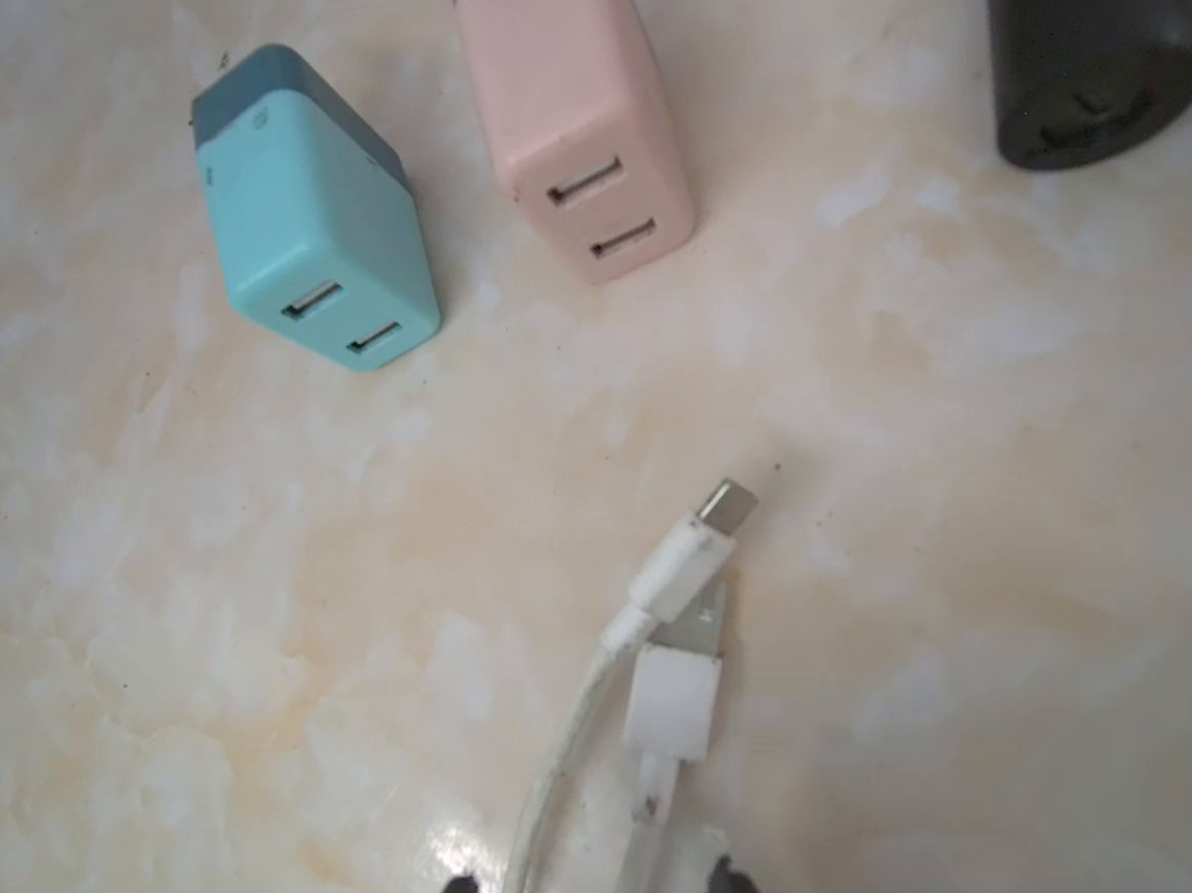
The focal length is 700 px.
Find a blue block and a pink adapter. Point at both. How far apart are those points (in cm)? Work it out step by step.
Blue block: pixel (311, 205), depth ~ 12.2 cm
Pink adapter: pixel (560, 58), depth ~ 10.4 cm
Gap in the image plane ~ 4.6 cm
Depth gap = 12.2 - 10.4 = 1.8 cm
Total distance = sqrt(gap in the image plane**2 + depth gap**2) = sqrt(4.6**2 + 1.8**2) = 4.9 cm
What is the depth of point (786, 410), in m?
0.123
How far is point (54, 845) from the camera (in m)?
0.179
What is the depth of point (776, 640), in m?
0.118
